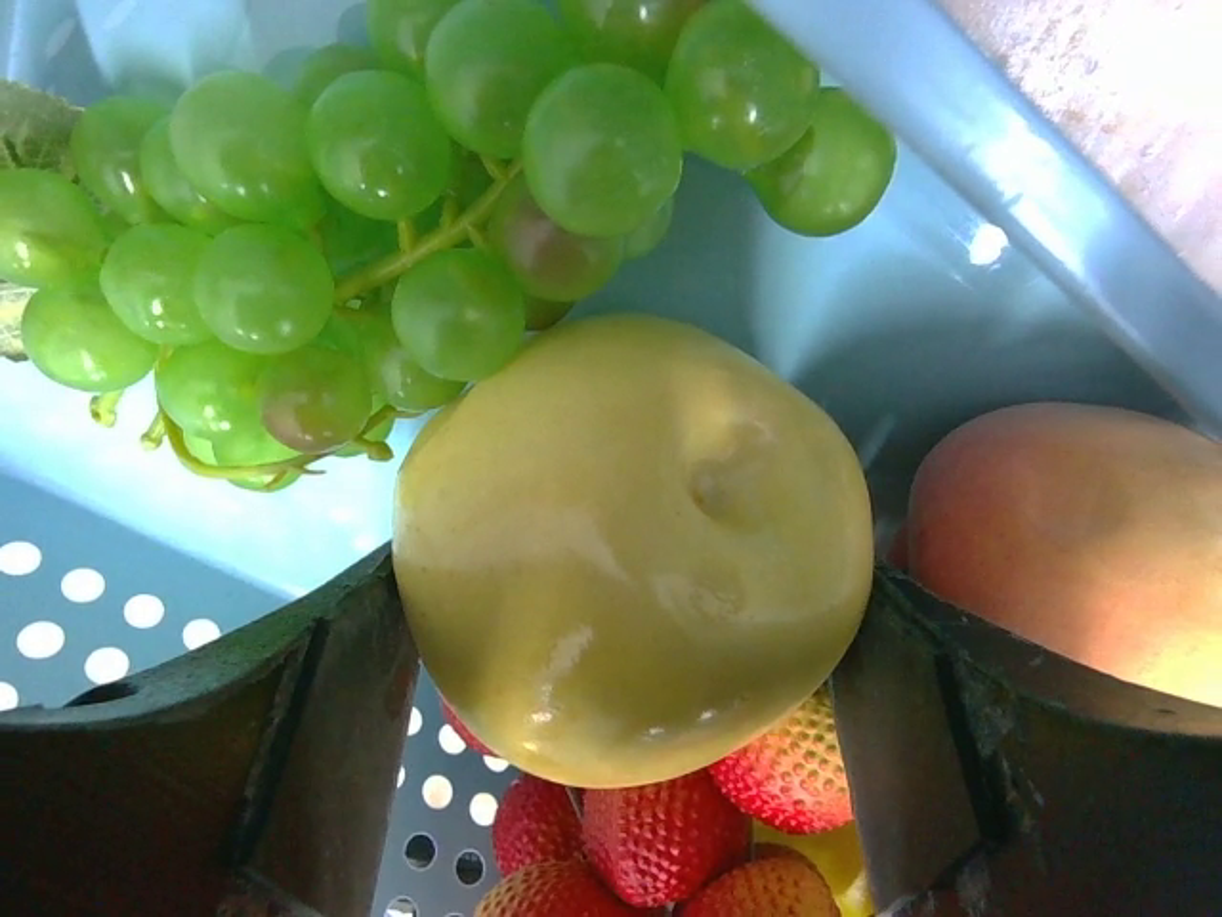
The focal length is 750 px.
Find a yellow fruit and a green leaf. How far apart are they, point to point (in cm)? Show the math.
Yellow fruit: at (634, 553), depth ≈ 9.7 cm
Green leaf: at (35, 119), depth ≈ 11.4 cm
Gap across the image ≈ 11.2 cm
Depth gap = 11.4 - 9.7 = 1.7 cm
Total distance = √(gap across the image² + depth gap²) = √(11.2² + 1.7²) = 11.3 cm
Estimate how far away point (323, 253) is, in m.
0.11
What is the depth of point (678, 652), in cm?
9.7
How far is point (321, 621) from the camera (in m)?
0.10
